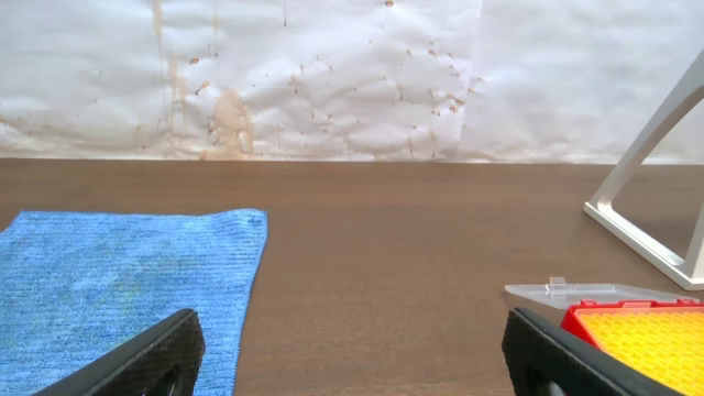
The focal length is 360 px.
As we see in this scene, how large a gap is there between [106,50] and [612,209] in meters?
0.755

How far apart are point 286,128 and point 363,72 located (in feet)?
0.508

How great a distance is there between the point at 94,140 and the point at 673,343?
2.433 ft

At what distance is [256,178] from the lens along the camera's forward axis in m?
0.550

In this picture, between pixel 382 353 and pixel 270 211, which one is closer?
pixel 382 353

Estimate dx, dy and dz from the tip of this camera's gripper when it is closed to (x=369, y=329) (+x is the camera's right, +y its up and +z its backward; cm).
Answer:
(2.1, -7.8, -21.5)

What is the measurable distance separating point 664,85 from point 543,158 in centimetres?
23.1

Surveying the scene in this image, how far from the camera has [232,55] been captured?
53.9 cm

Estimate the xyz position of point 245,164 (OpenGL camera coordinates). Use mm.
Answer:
(-164, 58, -593)

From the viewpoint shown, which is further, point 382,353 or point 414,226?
point 414,226

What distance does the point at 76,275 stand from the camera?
0.346m

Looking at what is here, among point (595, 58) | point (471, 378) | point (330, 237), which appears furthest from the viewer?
point (595, 58)

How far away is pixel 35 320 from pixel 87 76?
39.4 centimetres

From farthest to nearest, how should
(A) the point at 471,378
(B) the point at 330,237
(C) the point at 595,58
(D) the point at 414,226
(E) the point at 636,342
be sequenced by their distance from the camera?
(C) the point at 595,58
(D) the point at 414,226
(B) the point at 330,237
(A) the point at 471,378
(E) the point at 636,342

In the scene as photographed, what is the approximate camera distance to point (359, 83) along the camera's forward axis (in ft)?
1.880

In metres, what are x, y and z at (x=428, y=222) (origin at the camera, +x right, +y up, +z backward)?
(0.109, -0.031, -0.466)

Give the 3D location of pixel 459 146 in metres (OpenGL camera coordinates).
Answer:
(0.205, 0.093, -0.637)

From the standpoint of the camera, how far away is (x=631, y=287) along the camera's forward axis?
0.373 m

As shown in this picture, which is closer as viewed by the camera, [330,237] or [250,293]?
[250,293]

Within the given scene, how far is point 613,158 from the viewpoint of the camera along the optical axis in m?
0.680

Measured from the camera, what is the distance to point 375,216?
0.473 metres

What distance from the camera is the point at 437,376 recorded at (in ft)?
0.899

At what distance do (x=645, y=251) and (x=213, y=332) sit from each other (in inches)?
19.03

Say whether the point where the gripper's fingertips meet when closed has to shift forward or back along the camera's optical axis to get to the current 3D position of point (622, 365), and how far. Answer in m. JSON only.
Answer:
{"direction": "back", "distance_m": 0.033}

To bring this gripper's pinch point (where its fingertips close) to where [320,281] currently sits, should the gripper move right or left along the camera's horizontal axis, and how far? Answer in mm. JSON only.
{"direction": "left", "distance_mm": 25}

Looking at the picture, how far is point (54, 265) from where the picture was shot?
0.355 m

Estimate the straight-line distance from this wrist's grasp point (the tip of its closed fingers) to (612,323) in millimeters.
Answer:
245
